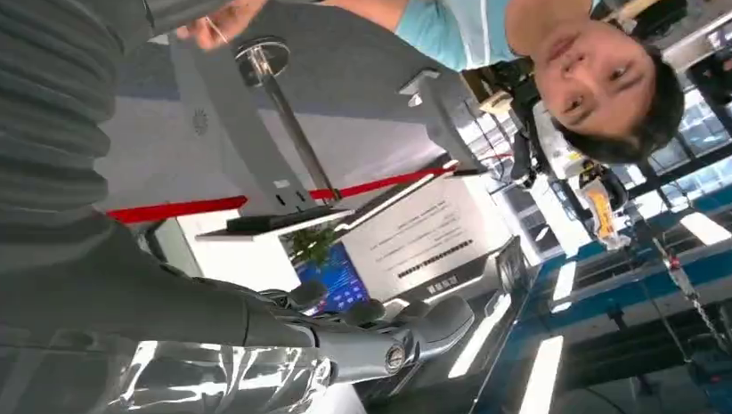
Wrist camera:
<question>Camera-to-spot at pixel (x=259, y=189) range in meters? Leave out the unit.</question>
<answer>1.31</answer>
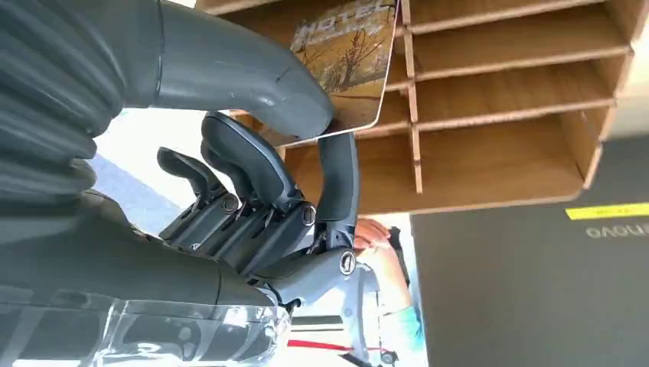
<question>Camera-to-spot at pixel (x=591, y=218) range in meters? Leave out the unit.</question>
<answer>0.29</answer>
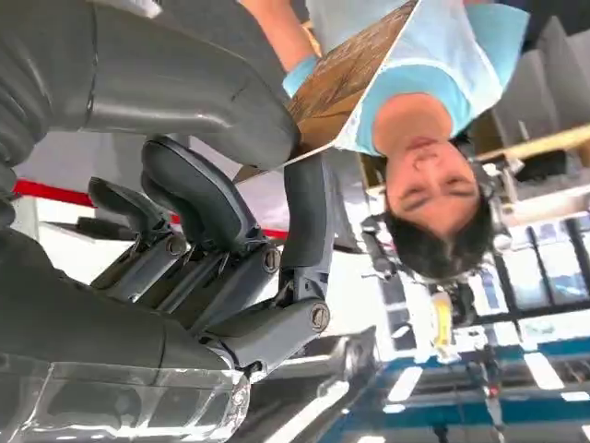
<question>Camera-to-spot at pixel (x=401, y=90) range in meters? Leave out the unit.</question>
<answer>0.74</answer>
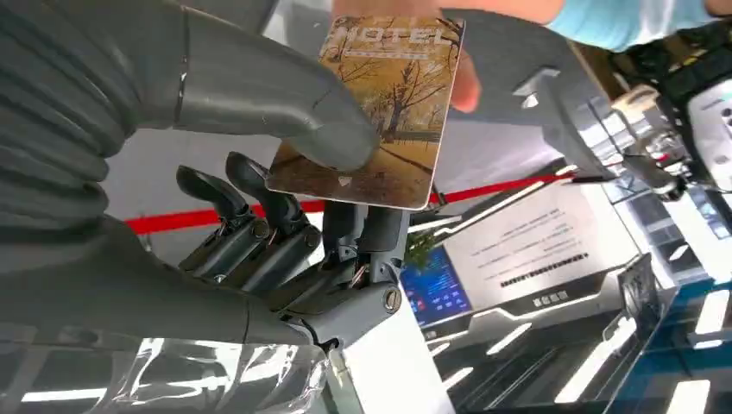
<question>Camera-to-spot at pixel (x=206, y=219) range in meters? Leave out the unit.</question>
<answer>1.08</answer>
